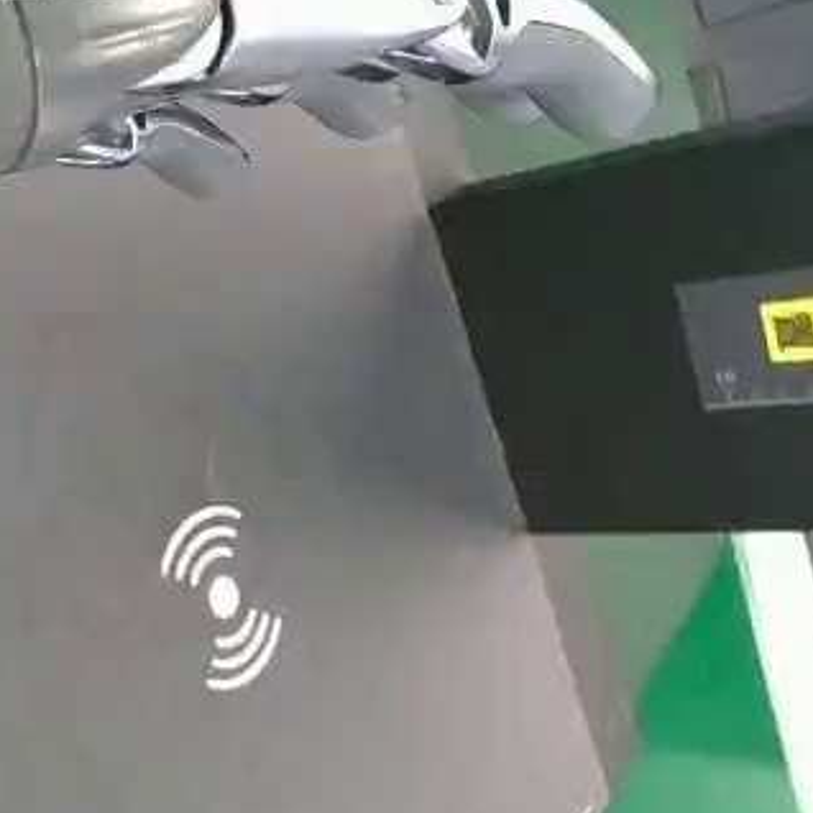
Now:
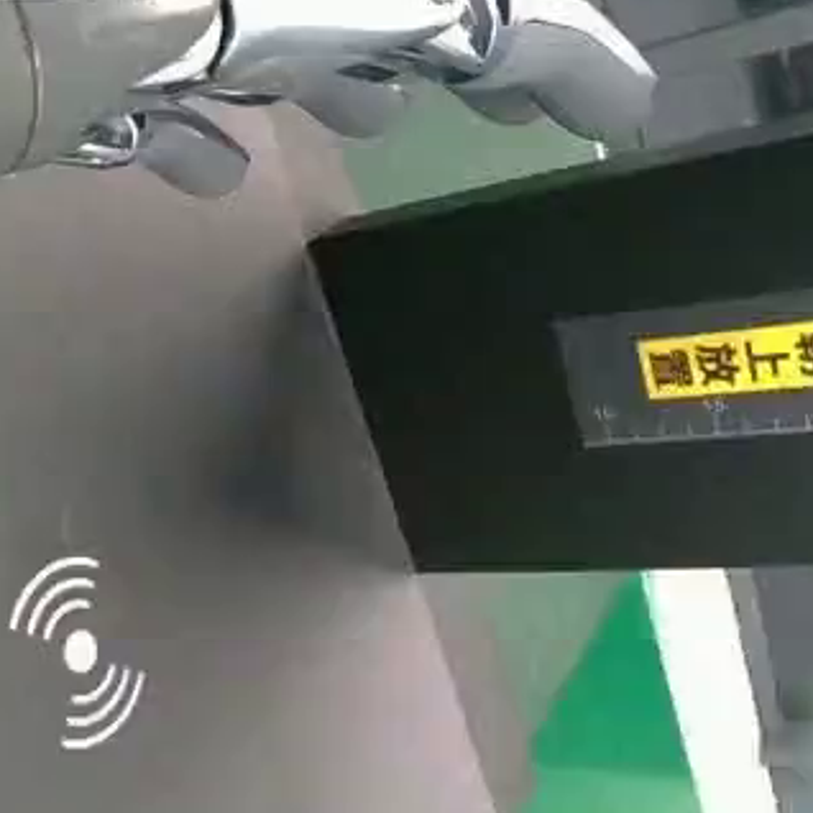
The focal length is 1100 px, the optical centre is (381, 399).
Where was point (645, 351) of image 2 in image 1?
[768, 314]
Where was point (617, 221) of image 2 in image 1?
[742, 183]
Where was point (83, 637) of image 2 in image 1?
[226, 583]
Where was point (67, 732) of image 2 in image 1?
[212, 674]
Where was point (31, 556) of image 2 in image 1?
[178, 505]
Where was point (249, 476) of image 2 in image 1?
[374, 436]
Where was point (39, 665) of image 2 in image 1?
[185, 611]
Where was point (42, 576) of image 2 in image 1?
[188, 525]
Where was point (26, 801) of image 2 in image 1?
[177, 736]
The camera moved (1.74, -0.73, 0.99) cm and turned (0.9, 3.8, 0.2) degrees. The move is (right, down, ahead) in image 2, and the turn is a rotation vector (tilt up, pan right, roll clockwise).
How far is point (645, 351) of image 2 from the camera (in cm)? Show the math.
Match in image 1: (768, 314)
Lens distortion: small
With the camera's turn undone = (768, 314) rotated by (-0.9, -3.8, -0.2) degrees = (687, 332)
Shift in x = 687 - 645 = 42 px
Pixels from centre = 687 - 381 = 306 px
Depth = (focal length · move right - pixels from centre · move ahead) / shift = (1100 · 1.74 - 306 · 0.99) / 42 = (1914 - 302.94) / 42 = 1611.06 / 42 = 38.4 cm
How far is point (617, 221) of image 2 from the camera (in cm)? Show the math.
Match in image 1: (742, 183)
Lens distortion: small
With the camera's turn undone = (742, 183) rotated by (-0.9, -3.8, -0.2) degrees = (661, 204)
Shift in x = 661 - 617 = 44 px
Pixels from centre = 661 - 381 = 280 px
Depth = (focal length · move right - pixels from centre · move ahead) / shift = (1100 · 1.74 - 280 · 0.99) / 44 = (1914 - 277.2) / 44 = 1636.8 / 44 = 37.2 cm
